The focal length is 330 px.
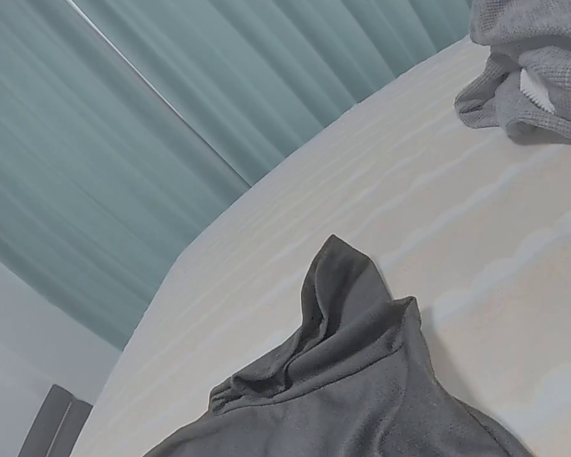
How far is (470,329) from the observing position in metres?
0.131

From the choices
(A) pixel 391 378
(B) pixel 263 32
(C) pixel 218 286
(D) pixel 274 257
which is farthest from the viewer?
(B) pixel 263 32

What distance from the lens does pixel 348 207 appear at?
0.369 m

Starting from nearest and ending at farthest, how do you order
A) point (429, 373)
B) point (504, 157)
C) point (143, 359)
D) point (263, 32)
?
point (429, 373) → point (504, 157) → point (143, 359) → point (263, 32)

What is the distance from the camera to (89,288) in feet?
6.975

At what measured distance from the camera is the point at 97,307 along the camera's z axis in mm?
2211

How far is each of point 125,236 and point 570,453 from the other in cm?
209.1

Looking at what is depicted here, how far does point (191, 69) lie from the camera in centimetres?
141.7

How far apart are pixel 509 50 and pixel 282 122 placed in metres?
1.297

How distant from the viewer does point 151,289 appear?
6.847ft

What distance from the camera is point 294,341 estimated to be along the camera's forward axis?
0.203 m

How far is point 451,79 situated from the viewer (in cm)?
52.1

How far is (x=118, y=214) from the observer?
182.4 cm

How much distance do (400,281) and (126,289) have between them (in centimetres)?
223.4

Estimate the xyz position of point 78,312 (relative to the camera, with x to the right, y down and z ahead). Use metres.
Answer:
(-1.525, 0.506, 2.245)

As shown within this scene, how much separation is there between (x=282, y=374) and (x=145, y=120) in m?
1.626

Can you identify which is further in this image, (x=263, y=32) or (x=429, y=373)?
(x=263, y=32)

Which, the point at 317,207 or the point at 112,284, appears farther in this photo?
the point at 112,284

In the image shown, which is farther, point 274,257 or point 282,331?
point 274,257

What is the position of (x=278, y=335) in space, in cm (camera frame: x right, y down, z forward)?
(-0.8, 8.7, 26.6)

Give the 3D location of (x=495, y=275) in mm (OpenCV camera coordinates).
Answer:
(106, 20, 144)

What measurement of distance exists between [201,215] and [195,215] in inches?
1.19

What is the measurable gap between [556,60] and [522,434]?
0.234 m
